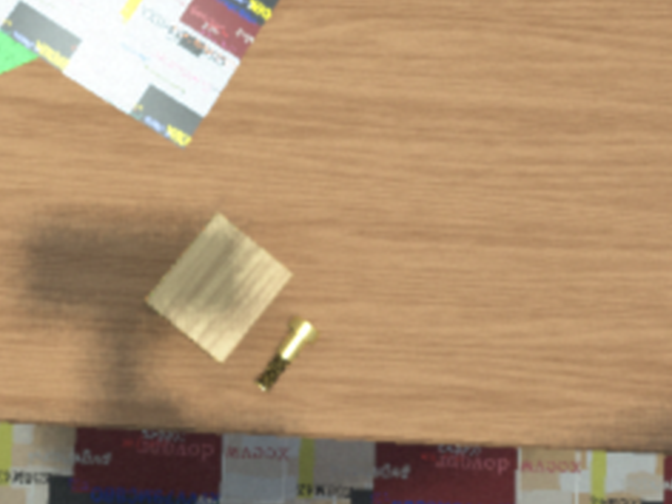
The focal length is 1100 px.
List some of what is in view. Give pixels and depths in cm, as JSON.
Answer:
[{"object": "bolt", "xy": [289, 351], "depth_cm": 41.4}, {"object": "block", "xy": [217, 289], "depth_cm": 37.6}]

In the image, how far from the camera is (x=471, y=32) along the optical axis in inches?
17.48

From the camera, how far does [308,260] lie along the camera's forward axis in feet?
1.401

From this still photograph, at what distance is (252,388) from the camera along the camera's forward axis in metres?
0.420

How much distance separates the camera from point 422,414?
0.432 meters

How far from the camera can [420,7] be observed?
0.440 metres

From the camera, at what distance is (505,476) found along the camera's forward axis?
128.1 centimetres

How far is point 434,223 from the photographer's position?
437 mm
